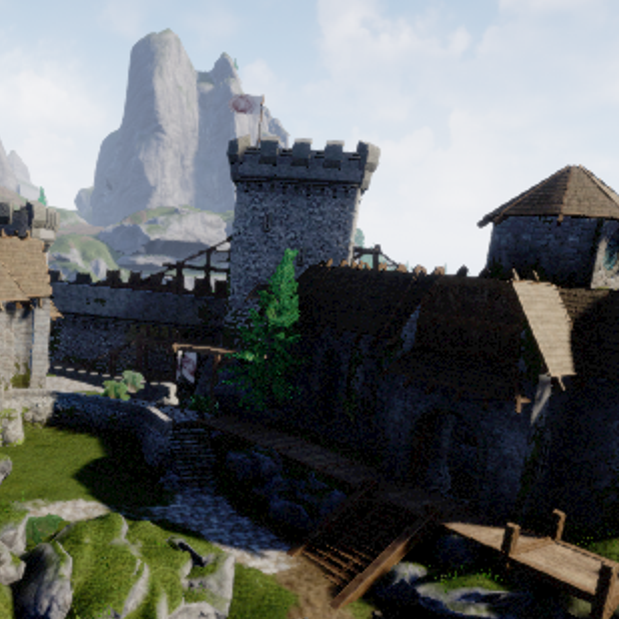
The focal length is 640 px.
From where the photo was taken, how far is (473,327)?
2705cm

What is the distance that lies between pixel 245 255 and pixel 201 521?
104 feet

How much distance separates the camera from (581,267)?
2877cm

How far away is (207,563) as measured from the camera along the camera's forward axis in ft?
71.5

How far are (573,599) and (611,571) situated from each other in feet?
12.1

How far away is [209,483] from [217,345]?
25994 mm

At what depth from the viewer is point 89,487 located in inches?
1084

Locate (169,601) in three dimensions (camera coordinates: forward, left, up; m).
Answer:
(19.40, 4.54, -9.51)

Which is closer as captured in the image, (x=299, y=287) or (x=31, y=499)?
(x=31, y=499)

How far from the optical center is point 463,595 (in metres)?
21.4

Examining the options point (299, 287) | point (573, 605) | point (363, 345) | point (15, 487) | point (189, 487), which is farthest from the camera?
point (299, 287)

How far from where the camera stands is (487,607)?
70.1ft

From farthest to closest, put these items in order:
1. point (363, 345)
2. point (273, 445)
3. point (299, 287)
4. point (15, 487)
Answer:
1. point (299, 287)
2. point (363, 345)
3. point (273, 445)
4. point (15, 487)

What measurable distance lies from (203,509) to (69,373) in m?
22.1

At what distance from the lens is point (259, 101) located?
55.2 metres

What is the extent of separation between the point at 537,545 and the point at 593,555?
1.77m

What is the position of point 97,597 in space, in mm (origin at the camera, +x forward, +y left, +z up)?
(18015, 6508, -8905)

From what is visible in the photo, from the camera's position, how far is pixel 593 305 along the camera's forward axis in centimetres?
2814

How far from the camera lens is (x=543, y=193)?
30.1 meters

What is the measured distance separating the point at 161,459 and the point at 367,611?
13667 millimetres

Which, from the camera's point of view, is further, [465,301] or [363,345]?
[363,345]

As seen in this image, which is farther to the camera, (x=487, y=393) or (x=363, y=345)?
(x=363, y=345)

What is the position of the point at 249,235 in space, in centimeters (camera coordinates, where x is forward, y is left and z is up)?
(5464, 548, 593)
